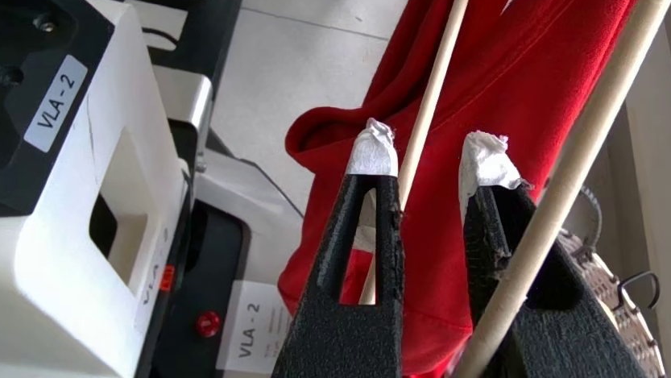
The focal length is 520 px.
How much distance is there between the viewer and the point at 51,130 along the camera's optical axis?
20.7cm

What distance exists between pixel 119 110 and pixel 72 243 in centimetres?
7.0

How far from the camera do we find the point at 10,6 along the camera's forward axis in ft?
0.709

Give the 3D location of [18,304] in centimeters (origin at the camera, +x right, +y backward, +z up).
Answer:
(-12.2, -21.3, -4.4)

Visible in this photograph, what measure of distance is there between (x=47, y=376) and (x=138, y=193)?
0.403 feet

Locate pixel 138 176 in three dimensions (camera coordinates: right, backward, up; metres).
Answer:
(-0.125, -0.345, 0.008)

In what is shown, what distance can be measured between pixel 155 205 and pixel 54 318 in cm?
16.3

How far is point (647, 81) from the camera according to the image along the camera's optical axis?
106.0 cm

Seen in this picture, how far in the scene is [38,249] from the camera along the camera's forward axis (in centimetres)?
20.9

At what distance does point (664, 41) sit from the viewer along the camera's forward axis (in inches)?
40.22

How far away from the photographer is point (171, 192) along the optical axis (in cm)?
42.1

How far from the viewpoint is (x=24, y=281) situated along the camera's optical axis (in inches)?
7.96

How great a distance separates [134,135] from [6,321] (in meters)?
0.112

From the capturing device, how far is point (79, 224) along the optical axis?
0.791 feet

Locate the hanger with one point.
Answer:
(591, 117)
